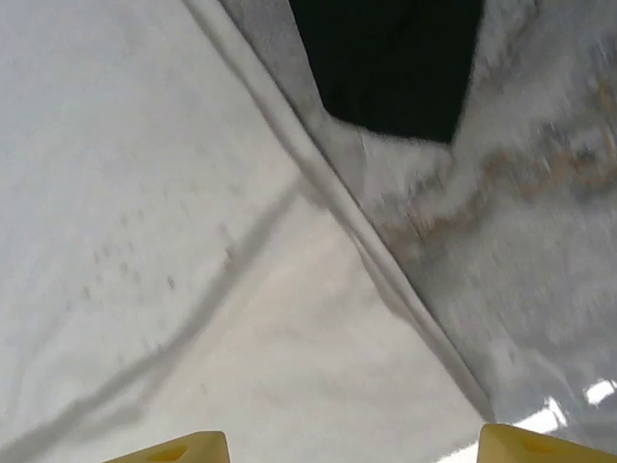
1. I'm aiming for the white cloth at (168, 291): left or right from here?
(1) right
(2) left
2
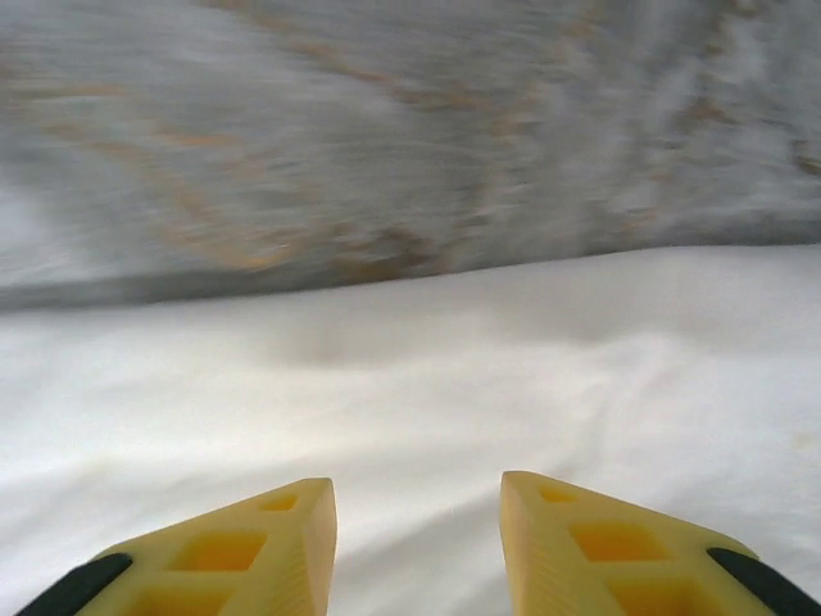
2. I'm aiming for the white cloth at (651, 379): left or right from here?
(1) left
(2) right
2
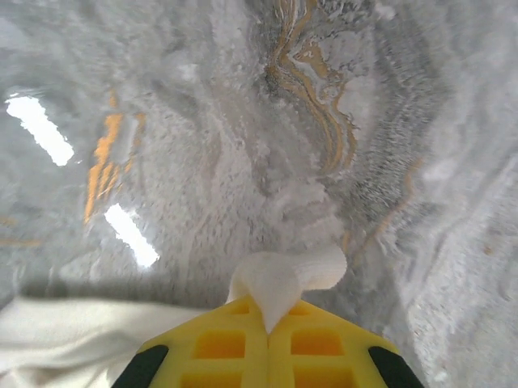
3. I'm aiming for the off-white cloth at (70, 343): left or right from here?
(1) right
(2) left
2
